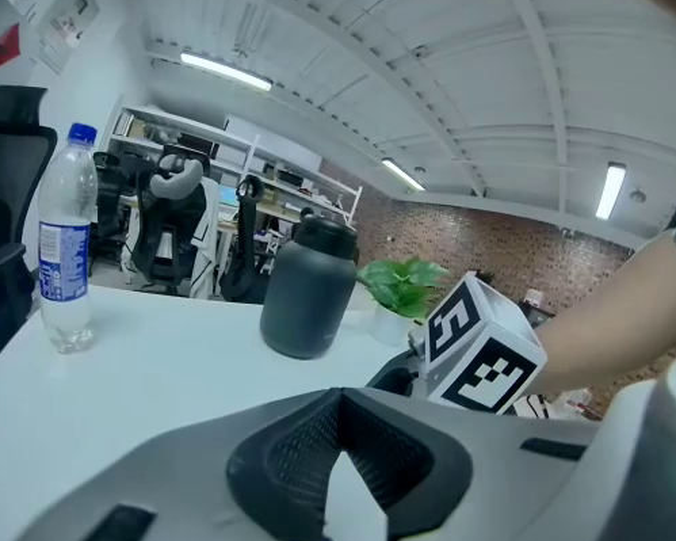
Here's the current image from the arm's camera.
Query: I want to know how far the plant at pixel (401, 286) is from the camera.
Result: 45.7 cm.
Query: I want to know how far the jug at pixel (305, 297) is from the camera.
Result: 28.4 cm.
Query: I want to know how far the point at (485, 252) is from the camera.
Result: 322.2 cm.
